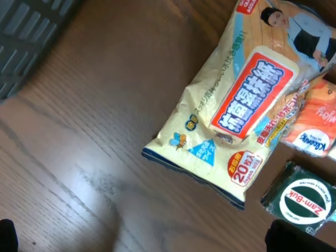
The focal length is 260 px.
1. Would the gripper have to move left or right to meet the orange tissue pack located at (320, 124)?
right
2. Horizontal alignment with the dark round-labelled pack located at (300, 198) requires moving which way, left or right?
right
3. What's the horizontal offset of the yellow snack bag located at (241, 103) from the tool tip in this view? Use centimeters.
10.6cm to the right
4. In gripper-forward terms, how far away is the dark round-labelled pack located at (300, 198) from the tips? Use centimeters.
16.2cm
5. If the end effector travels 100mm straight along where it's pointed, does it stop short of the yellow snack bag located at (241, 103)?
yes
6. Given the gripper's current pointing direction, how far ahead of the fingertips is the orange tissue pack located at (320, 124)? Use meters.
0.179m
